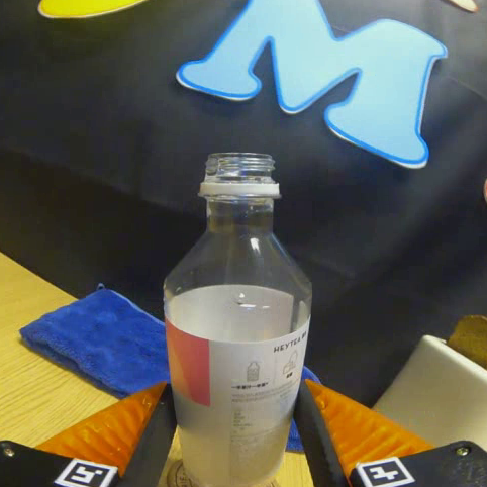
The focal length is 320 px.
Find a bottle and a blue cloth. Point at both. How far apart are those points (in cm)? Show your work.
Bottle: pixel (237, 288), depth: about 10.4 cm
Blue cloth: pixel (98, 335), depth: about 31.3 cm
Gap in the image plane: about 17.1 cm
Depth gap = 31.3 - 10.4 = 20.9 cm
Straight-line distance = sqrt(gap in the image plane^2 + depth gap^2) = sqrt(17.1^2 + 20.9^2) = 27.0 cm
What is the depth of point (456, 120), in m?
0.36
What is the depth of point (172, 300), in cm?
11.1
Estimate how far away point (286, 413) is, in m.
0.12
